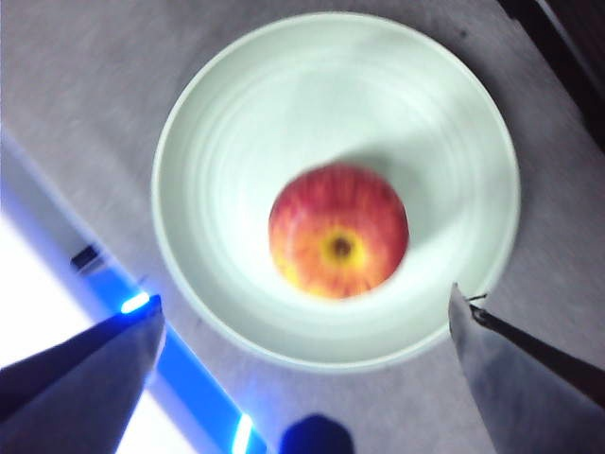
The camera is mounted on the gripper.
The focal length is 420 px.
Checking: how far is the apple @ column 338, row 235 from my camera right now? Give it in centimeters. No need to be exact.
About 20 centimeters from the camera.

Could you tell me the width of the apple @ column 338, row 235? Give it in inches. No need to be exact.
I'd say 3 inches.

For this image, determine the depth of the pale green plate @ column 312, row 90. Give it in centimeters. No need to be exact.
Maybe 24 centimeters.

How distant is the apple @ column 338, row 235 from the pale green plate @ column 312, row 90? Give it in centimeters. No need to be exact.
roughly 9 centimeters

